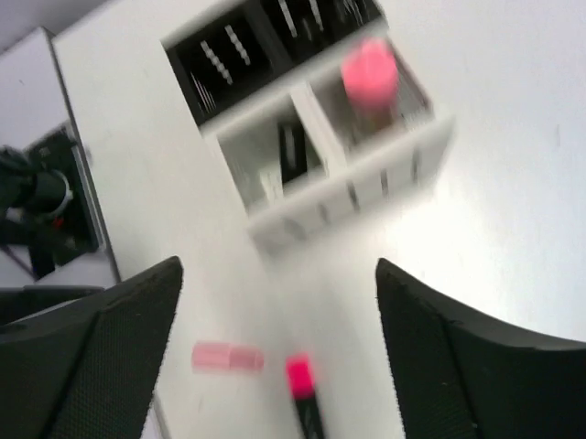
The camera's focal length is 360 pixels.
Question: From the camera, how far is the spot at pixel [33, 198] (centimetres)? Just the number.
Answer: 44.4

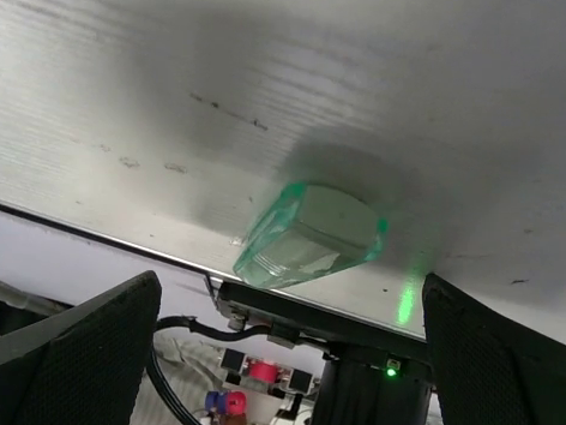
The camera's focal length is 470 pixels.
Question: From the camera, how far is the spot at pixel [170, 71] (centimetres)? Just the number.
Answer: 8.8

